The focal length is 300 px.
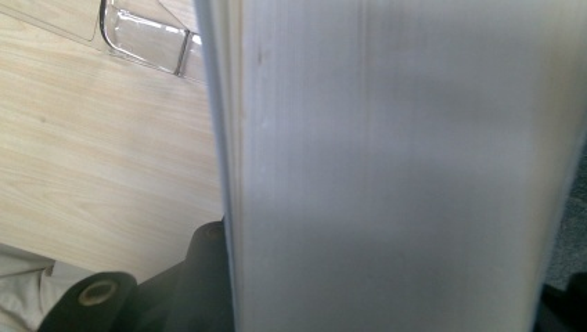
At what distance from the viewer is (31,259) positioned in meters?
0.46

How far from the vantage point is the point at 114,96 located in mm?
311

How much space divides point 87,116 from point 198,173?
13.1cm

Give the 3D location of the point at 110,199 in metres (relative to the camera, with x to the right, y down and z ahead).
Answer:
(-0.200, 0.037, 0.326)

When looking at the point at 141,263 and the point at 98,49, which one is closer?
the point at 98,49

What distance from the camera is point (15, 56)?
12.23 inches

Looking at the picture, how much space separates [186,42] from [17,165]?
232mm

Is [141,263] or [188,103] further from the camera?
[141,263]

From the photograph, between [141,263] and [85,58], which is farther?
[141,263]

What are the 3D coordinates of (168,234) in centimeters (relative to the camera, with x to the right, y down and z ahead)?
(-13.6, 7.5, 32.8)

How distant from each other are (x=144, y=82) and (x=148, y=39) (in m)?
0.04

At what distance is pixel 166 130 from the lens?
313 mm

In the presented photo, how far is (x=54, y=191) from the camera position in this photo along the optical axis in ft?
1.08

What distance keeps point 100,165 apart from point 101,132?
3.6 centimetres

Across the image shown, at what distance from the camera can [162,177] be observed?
32.0cm

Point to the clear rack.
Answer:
(148, 36)

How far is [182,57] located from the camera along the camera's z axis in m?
0.30

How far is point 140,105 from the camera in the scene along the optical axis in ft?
1.02
